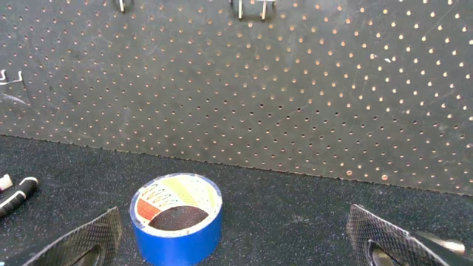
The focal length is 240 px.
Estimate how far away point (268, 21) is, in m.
0.293
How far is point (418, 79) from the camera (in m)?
0.294
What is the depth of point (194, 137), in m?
0.372
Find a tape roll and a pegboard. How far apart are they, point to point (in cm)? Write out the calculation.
Tape roll: at (176, 202), depth ≈ 30.0 cm
Pegboard: at (322, 91), depth ≈ 31.7 cm
Difference across the image ≈ 23.5 cm
Depth difference = 31.7 − 30.0 = 1.7 cm
Total distance = √(difference across the image² + depth difference²) = √(23.5² + 1.7²) = 23.6 cm
